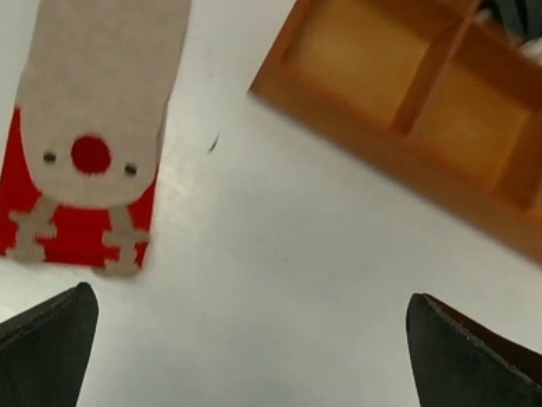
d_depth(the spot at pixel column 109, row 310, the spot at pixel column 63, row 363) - 17.6 centimeters
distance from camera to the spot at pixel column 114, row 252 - 28.9 centimeters
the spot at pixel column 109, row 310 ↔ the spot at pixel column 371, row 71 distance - 21.1 centimeters
